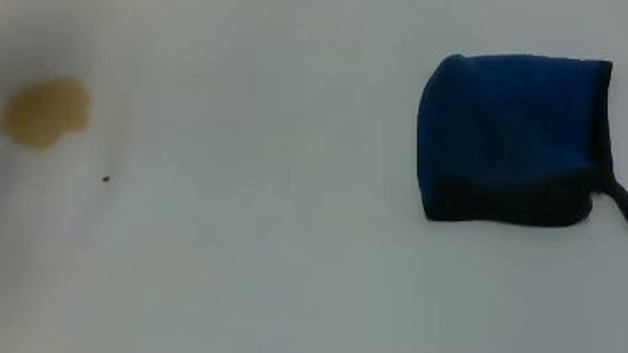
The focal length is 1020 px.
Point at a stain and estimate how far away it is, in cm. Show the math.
Position in the image: (51, 108)
Endpoints: (8, 135), (86, 90)
Span in the image = sqrt((86 - 8)^2 + (135 - 90)^2) = 90 px
Actual span: about 5.4 cm
Depth = focal length * actual span / span in the image = 1020 * 5.4 / 90 = 61.2 cm
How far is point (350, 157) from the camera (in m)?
0.608
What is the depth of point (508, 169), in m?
0.596
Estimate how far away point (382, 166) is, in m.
0.606
